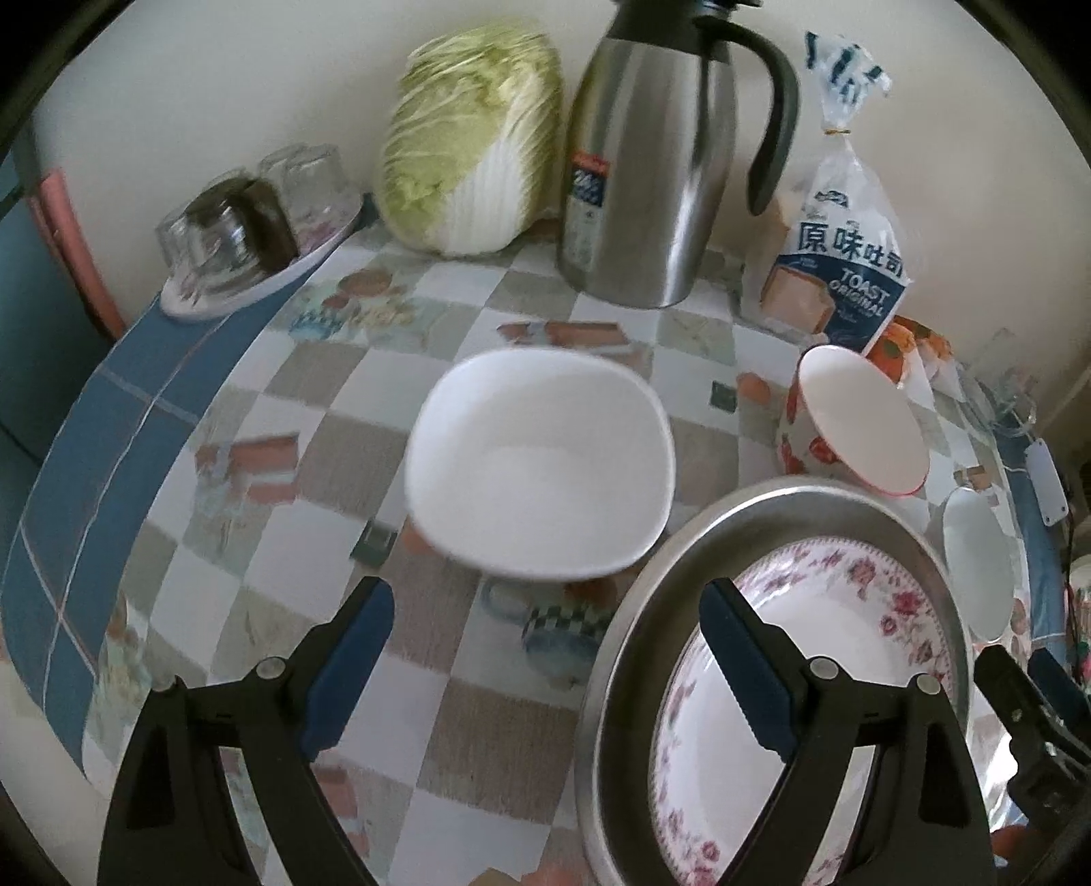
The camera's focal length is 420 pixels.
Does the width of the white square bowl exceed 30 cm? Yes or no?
No
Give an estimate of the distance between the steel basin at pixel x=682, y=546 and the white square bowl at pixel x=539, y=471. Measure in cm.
The distance is about 10.3 cm.
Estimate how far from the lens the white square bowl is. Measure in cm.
Looks like 23.6 cm.
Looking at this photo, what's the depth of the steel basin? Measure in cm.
15.4 cm from the camera.
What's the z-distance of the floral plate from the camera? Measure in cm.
That's 16.0 cm.
